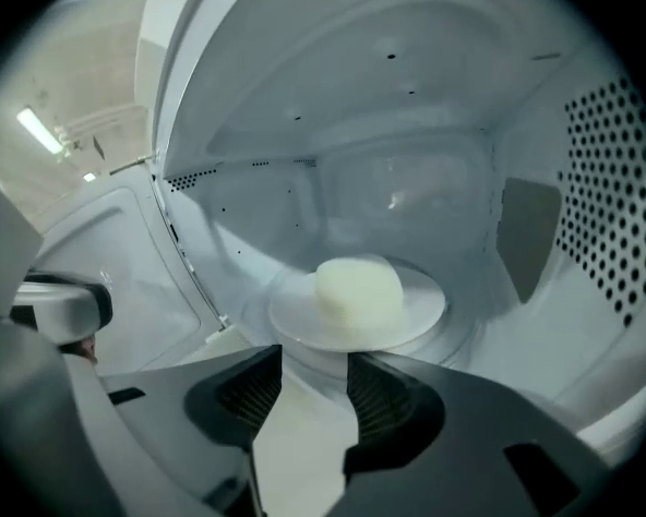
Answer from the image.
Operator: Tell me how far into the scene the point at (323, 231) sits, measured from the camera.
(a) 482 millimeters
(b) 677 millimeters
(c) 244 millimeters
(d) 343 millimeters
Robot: d
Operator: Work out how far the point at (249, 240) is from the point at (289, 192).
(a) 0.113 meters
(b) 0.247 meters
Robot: a
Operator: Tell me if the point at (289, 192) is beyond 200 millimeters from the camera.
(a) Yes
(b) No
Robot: a
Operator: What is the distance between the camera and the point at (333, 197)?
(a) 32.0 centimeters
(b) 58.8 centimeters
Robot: a
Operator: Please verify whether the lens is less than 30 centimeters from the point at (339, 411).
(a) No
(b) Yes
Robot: b
